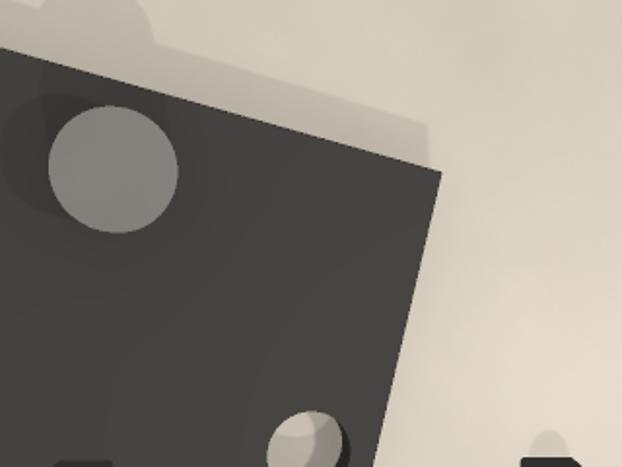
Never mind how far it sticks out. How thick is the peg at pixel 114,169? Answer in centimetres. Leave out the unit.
4
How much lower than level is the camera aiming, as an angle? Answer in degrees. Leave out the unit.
78
